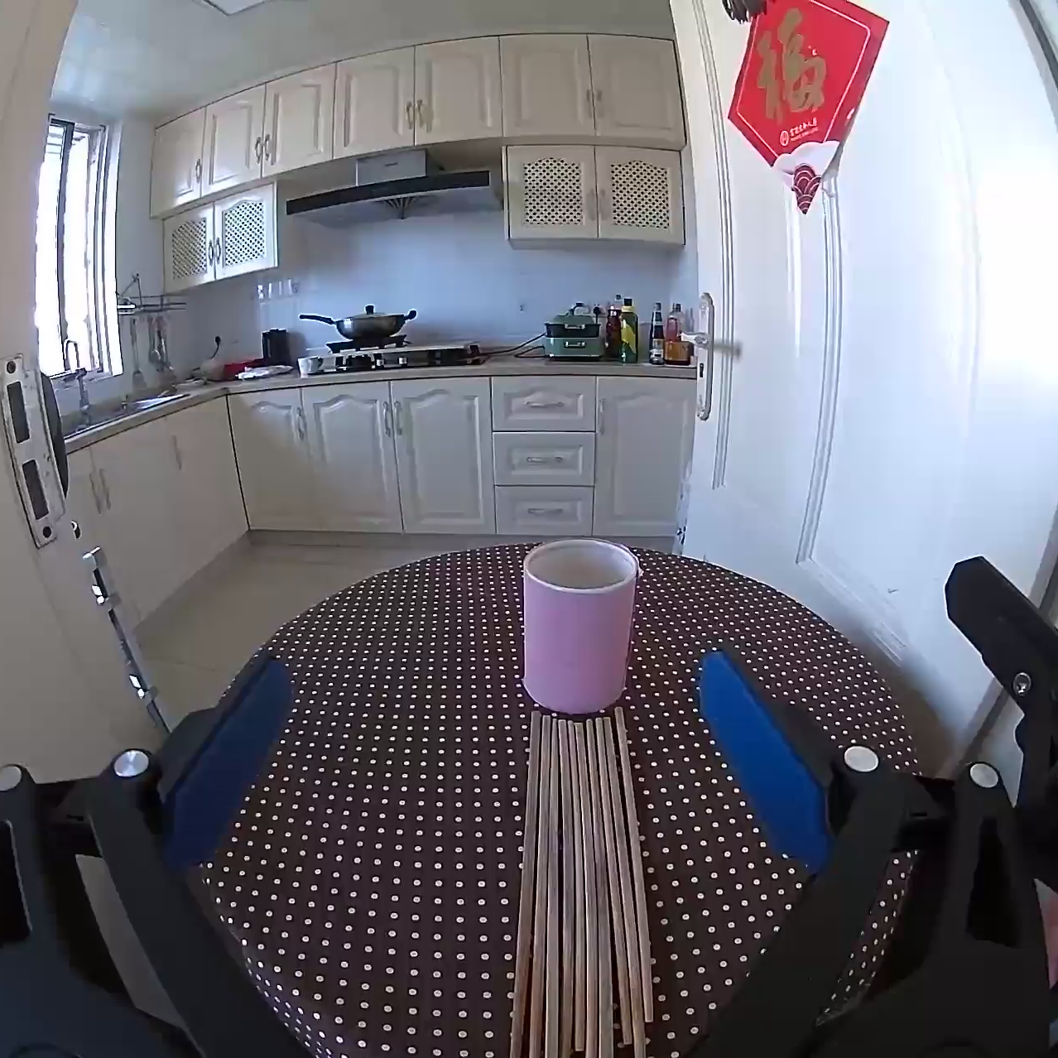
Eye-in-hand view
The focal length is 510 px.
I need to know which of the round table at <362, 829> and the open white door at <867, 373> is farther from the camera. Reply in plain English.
Comparing the open white door at <867, 373> and the round table at <362, 829>, the more distant object is the open white door.
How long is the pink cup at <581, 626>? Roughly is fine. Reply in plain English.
Measured end to end, the pink cup at <581, 626> is approximately 0.11m.
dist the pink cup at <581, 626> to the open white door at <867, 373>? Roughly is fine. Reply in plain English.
Measured point to point, the pink cup at <581, 626> and the open white door at <867, 373> are 0.46m apart.
